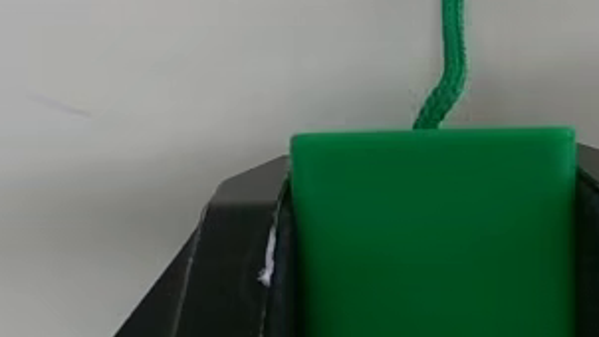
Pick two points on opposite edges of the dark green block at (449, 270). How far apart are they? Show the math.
Actual span ≈ 2.7 cm
Endpoints: (300, 274), (572, 268)
Apparent span = √((572 − 300)² + (274 − 268)²) = 272 px
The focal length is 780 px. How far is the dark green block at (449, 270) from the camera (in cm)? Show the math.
Depth = focal length × actual span / apparent span = 780 × 2.7 / 272 = 7.7 cm
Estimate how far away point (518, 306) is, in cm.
7.8
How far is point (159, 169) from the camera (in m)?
0.11
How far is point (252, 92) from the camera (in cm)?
10.7
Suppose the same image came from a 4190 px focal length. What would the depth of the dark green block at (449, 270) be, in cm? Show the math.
Depth = focal length × actual span / apparent span = 4190 × 2.7 / 272 = 41.6 cm
